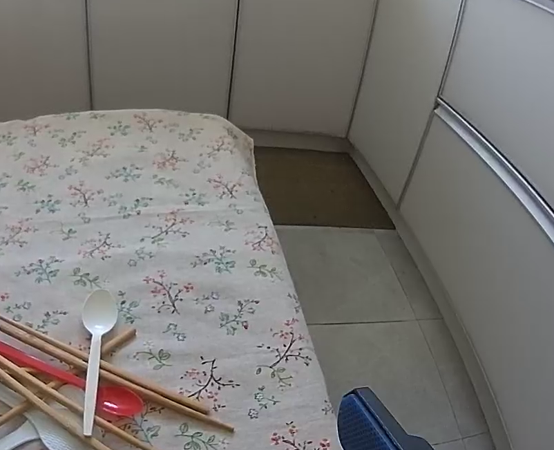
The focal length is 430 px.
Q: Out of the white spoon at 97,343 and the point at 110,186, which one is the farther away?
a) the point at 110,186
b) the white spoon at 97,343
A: a) the point at 110,186
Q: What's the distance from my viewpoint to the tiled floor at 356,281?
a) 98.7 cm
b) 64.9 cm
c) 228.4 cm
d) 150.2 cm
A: a) 98.7 cm
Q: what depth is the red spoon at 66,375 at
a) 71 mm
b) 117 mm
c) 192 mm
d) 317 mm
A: d) 317 mm
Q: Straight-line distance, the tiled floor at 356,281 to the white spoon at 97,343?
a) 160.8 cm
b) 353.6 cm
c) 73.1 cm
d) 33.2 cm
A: c) 73.1 cm
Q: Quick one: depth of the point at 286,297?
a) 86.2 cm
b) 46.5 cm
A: b) 46.5 cm
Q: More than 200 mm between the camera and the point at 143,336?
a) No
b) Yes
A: b) Yes
